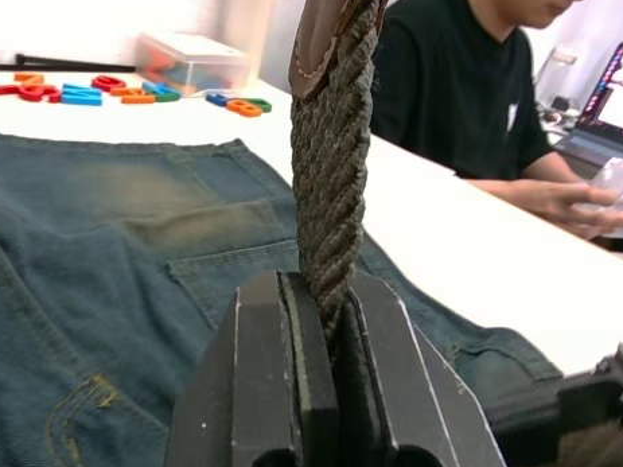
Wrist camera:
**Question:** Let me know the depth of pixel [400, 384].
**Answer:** 62 millimeters.

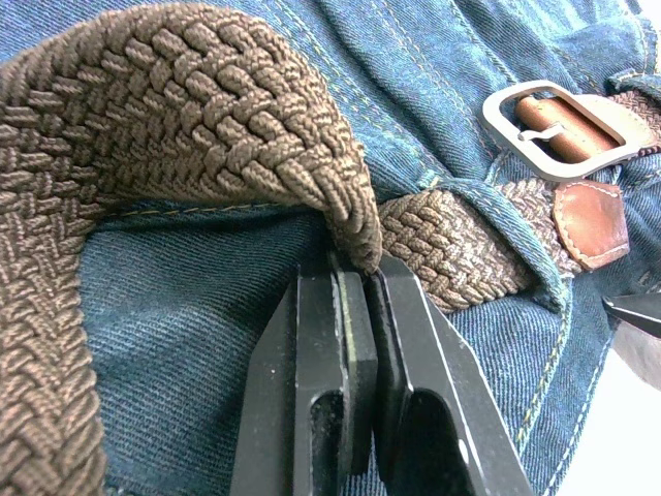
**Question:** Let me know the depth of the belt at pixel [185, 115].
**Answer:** 69 millimeters.

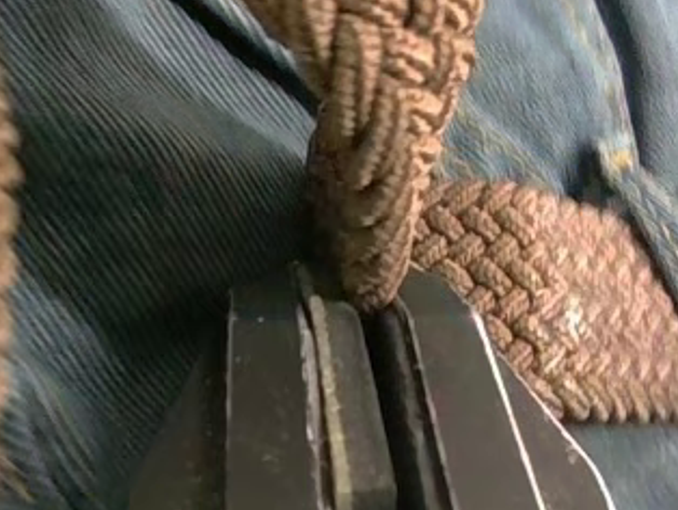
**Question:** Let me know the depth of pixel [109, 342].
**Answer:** 90 millimeters.

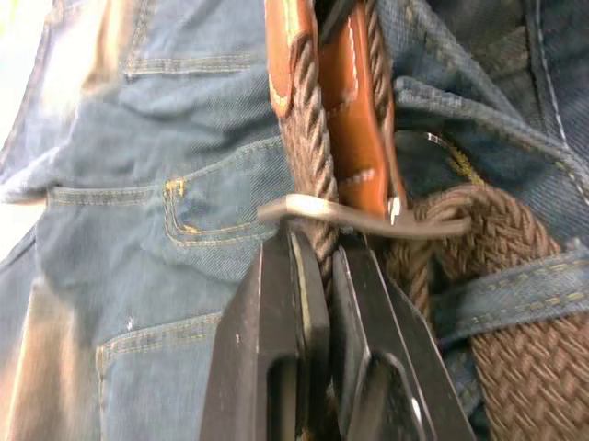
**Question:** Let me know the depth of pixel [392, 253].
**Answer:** 82 millimeters.

